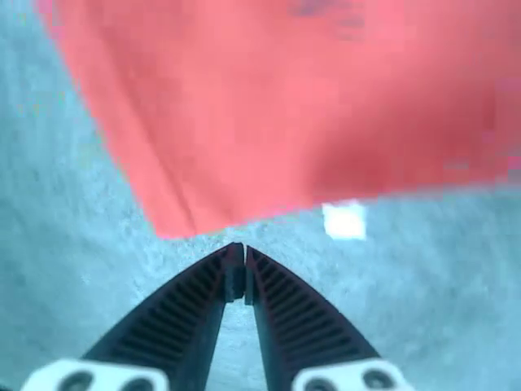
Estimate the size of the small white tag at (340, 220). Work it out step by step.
Actual size ~ 2.2 cm
Edges: (323, 220), (365, 220)
Size in pixels = 365 - 323 = 42 px
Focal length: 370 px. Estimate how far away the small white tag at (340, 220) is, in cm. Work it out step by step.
Distance = focal length * actual size / size in pixels = 370 * 2.2 / 42 = 19.4 cm
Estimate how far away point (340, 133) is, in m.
0.17
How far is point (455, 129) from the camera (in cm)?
16.3
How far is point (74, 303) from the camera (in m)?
0.22
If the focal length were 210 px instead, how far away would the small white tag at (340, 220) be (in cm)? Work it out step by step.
Distance = focal length * actual size / size in pixels = 210 * 2.2 / 42 = 11.0 cm
